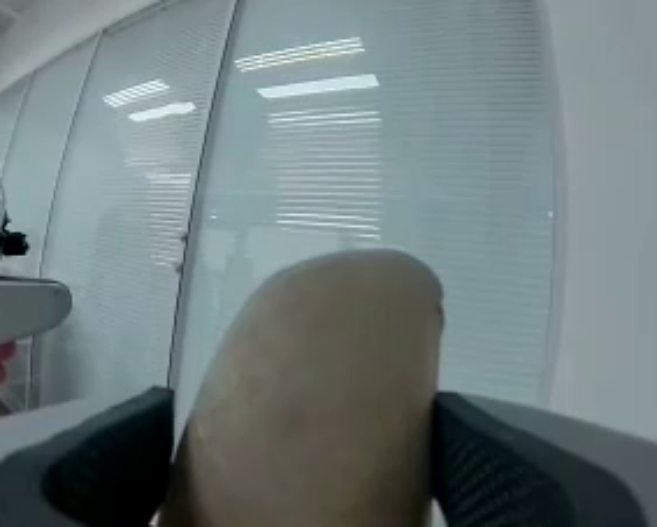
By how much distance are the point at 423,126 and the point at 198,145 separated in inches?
30.67

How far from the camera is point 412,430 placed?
0.083 m

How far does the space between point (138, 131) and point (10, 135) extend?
70.10 inches

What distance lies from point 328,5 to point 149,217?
100.5cm

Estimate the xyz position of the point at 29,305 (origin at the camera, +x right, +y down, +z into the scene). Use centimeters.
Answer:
(-15.7, 2.6, 15.0)

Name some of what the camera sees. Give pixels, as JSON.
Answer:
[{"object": "glasses case", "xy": [302, 511]}]

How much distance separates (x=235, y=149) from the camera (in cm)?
108.2

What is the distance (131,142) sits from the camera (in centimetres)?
132.7

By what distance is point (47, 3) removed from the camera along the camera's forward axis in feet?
6.688

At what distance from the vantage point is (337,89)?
0.961 meters

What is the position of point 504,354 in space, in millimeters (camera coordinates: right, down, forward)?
(389, 204, 738)

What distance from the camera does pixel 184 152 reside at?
1.181 metres

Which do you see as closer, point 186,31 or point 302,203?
point 302,203

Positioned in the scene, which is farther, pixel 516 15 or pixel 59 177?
pixel 59 177

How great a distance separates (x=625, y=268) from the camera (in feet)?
2.096

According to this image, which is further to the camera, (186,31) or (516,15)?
(186,31)

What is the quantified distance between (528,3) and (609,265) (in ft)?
2.401

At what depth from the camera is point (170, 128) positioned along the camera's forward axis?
122.9 cm
